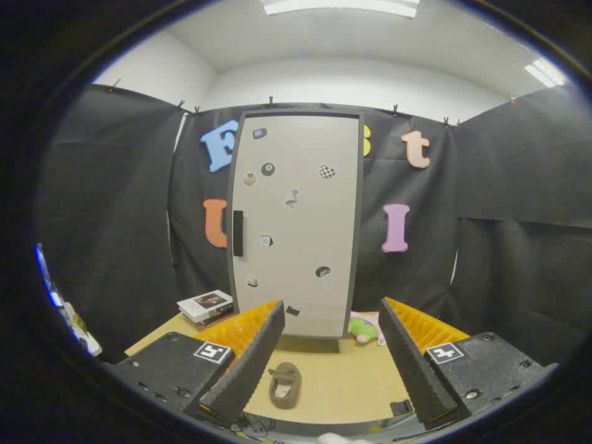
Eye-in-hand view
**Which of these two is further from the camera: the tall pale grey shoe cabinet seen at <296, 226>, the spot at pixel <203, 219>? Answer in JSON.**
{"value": "spot at pixel <203, 219>"}

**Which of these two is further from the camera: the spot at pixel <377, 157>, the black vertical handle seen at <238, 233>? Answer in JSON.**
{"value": "spot at pixel <377, 157>"}

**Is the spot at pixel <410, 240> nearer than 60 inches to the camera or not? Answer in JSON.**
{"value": true}

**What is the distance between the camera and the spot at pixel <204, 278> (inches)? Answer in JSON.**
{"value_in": 44.5}

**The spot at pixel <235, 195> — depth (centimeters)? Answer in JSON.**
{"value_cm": 58.9}

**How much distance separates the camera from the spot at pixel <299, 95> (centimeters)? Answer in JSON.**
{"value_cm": 112.8}

